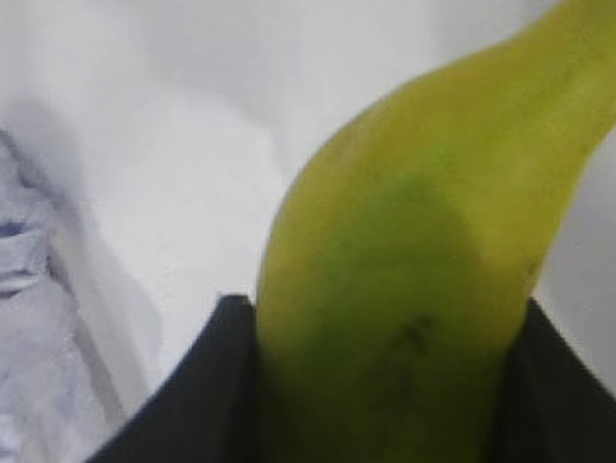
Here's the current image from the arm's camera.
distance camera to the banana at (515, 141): 86mm
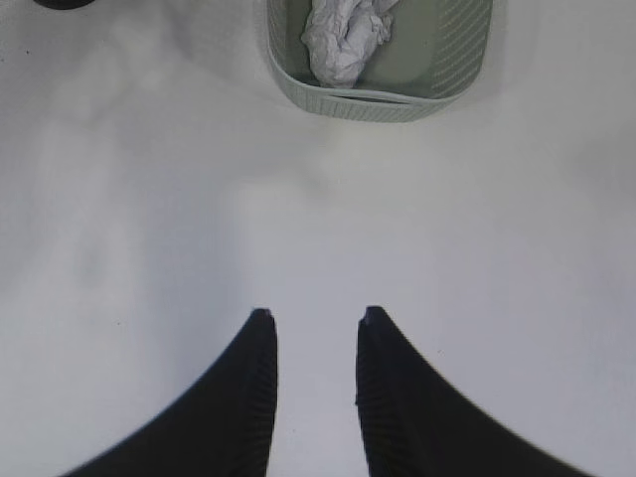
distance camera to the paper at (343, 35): 377mm
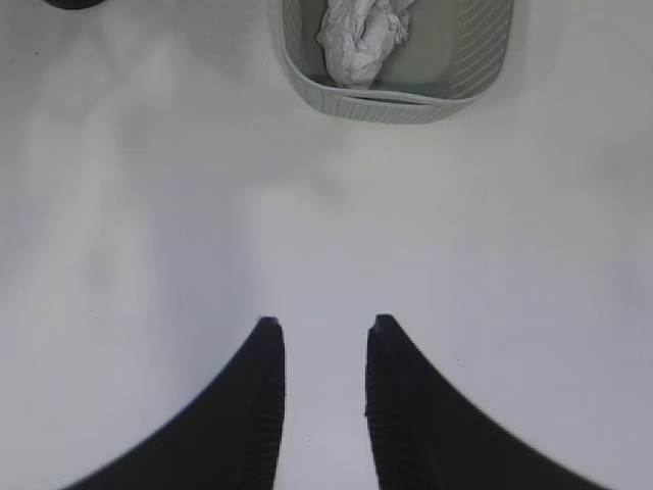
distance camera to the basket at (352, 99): 335mm
